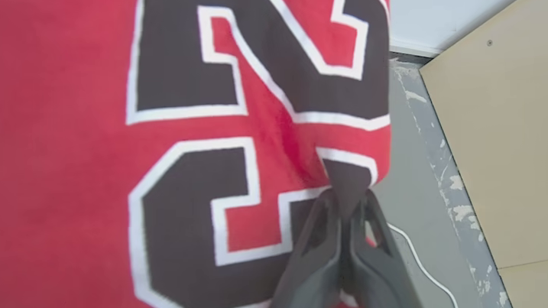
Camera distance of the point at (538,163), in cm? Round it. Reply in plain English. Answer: The point at (538,163) appears at a camera distance of 78 cm.
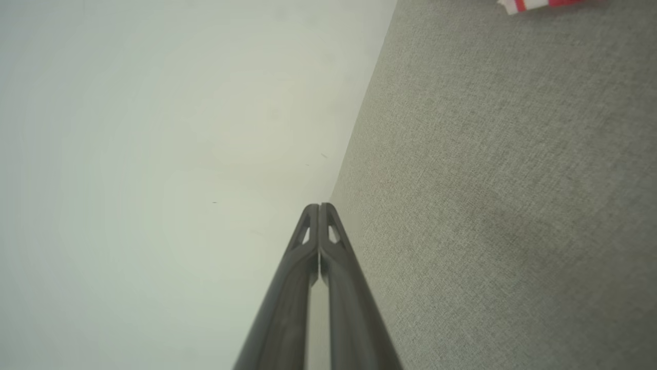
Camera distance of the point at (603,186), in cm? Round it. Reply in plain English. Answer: The point at (603,186) appears at a camera distance of 11 cm.
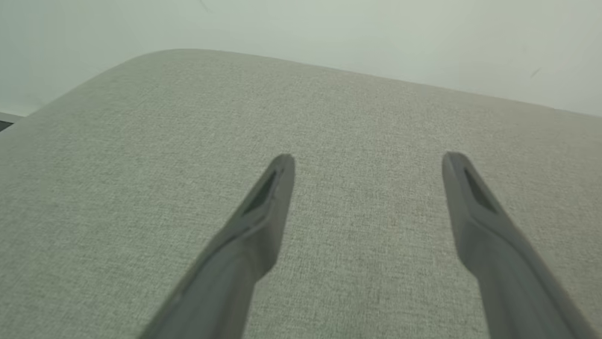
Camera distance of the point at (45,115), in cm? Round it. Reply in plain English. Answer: The point at (45,115) appears at a camera distance of 36 cm.
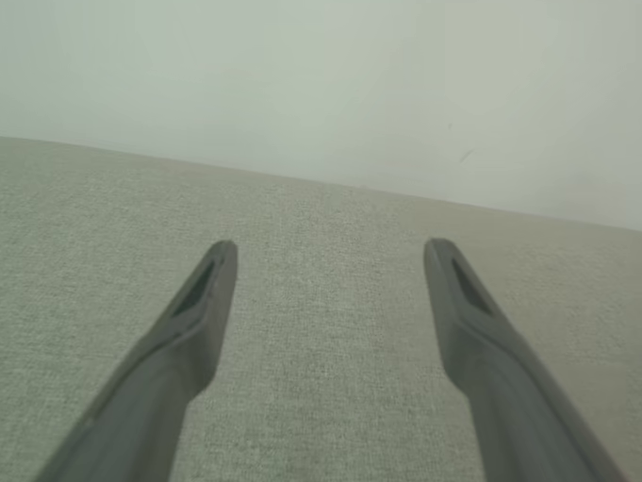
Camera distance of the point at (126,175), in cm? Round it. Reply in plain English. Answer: The point at (126,175) appears at a camera distance of 36 cm.
